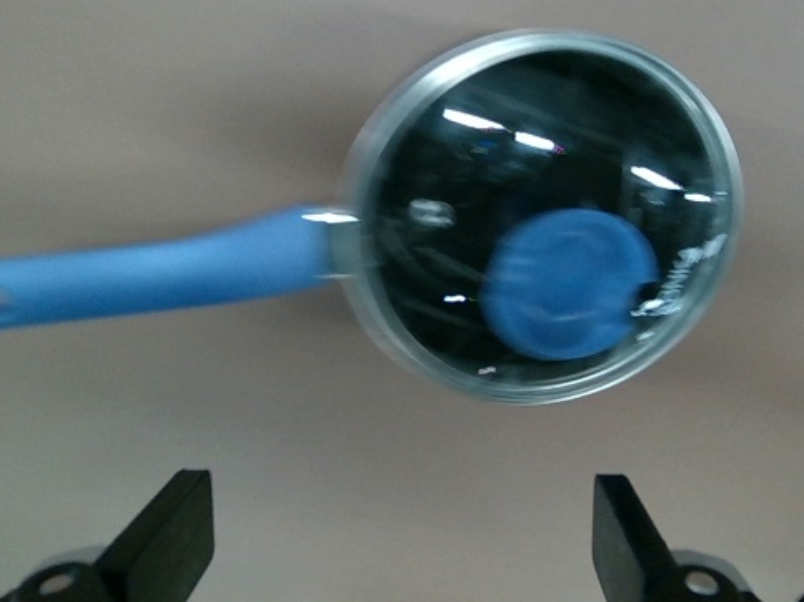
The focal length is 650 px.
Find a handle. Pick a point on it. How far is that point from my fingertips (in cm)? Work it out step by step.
Where the fingertips would meet: pixel (405, 485), depth ≈ 16.4 cm
Handle: pixel (272, 255), depth ≈ 26.9 cm
Ahead = object depth - fingertip depth = 26.9 - 16.4 = 10.5 cm
Right of the fingertips ≈ -6.2 cm
Down from the fingertips ≈ -5.7 cm
Straight-line distance = sqrt(ahead^2 + right^2 + down^2) = sqrt(10.5^2 + (-6.2)^2 + (-5.7)^2) = 13.5 cm
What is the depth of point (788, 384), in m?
0.424
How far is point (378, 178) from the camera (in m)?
0.266
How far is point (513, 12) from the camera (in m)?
0.319
